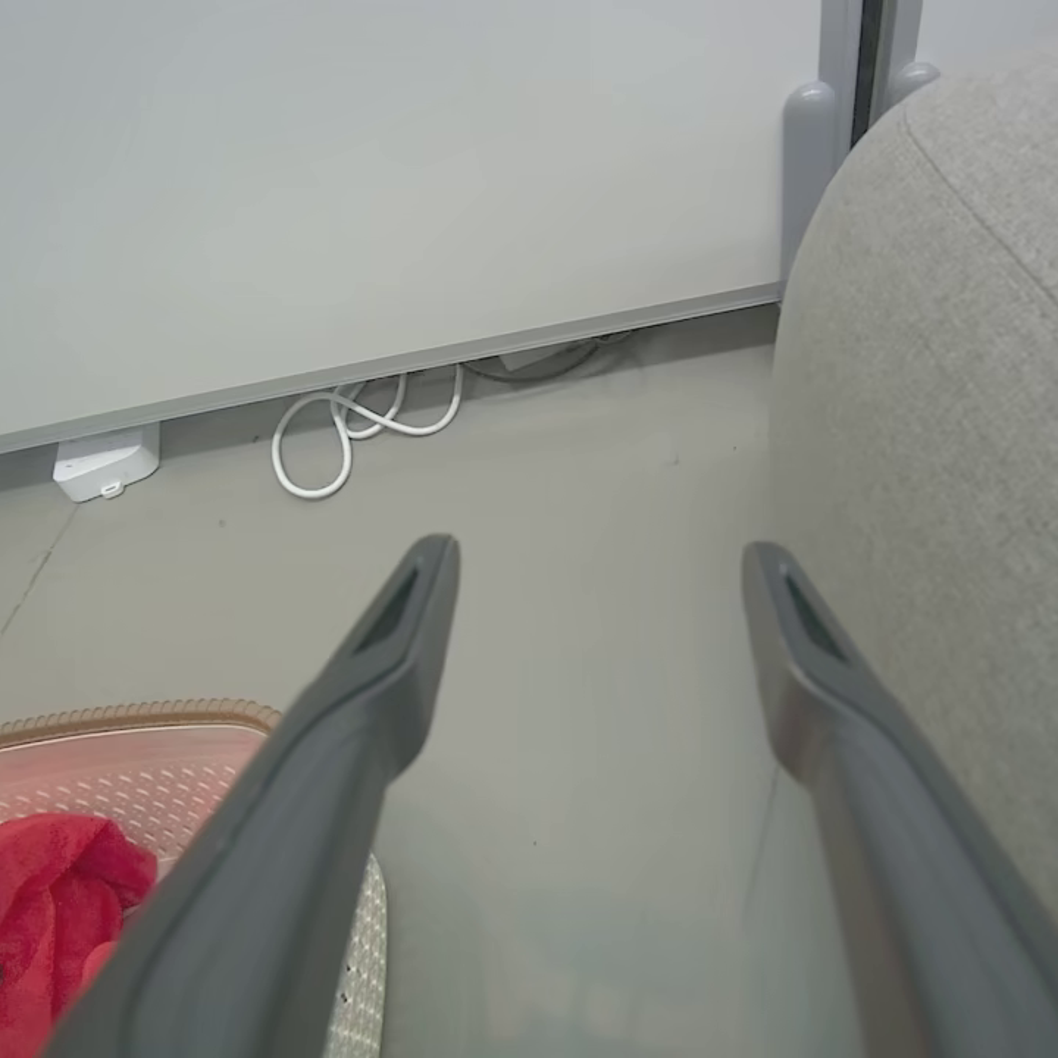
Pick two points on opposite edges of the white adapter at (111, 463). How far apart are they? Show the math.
Actual span ≈ 10.4 cm
Endpoints: (52, 476), (160, 454)
Apparent span = √((160 − 52)² + (476 − 454)²) = 110 px
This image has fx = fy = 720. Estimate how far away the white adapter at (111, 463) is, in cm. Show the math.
Distance = focal length × actual span / apparent span = 720 × 10.4 / 110 = 68.1 cm
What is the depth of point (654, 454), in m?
0.642
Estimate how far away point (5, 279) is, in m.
0.563
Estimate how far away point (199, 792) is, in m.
0.392
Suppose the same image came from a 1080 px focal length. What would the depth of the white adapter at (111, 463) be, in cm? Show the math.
Distance = focal length × actual span / apparent span = 1080 × 10.4 / 110 = 102.1 cm
